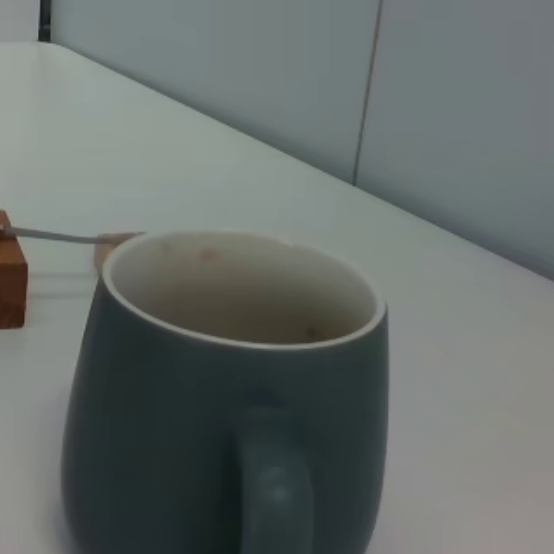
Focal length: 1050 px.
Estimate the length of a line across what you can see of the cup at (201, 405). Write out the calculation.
Real span ≈ 8.4 cm
Edges: (70, 405), (385, 405)
Span in pixels = 385 − 70 = 315 px
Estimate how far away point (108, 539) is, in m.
0.27
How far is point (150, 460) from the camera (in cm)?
26.0
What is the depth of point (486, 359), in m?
0.46
